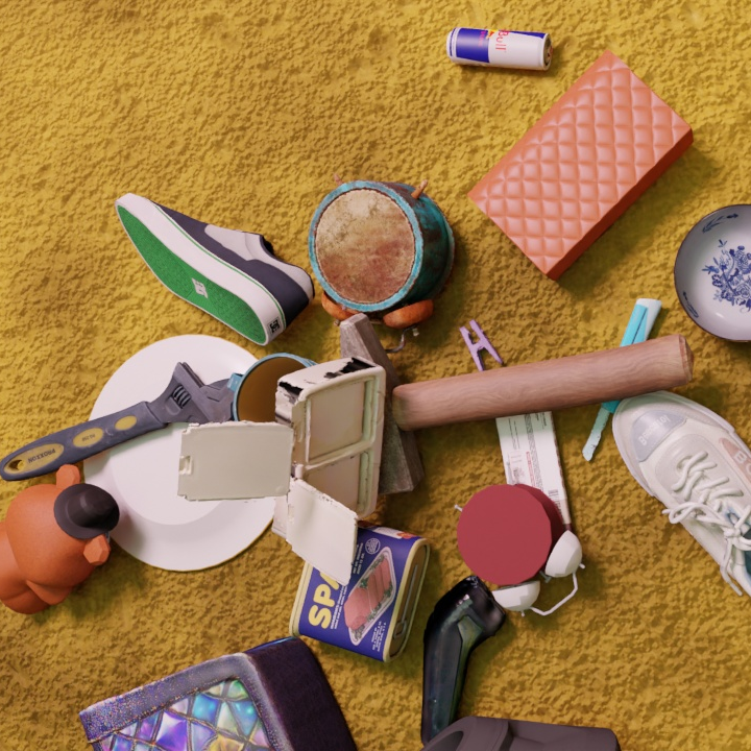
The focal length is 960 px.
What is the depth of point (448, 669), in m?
0.796
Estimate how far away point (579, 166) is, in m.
0.806
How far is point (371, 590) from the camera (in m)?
0.816
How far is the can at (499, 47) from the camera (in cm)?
88.2
